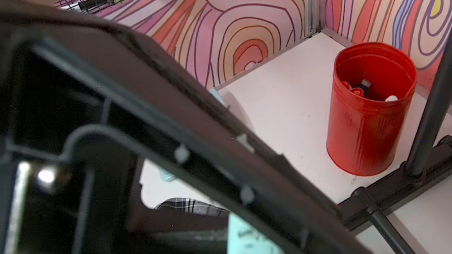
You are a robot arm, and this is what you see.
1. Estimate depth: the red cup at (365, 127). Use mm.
Maybe 403mm.
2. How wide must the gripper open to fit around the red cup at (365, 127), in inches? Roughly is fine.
Approximately 4in.
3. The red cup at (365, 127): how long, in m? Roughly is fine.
Around 0.18m long.
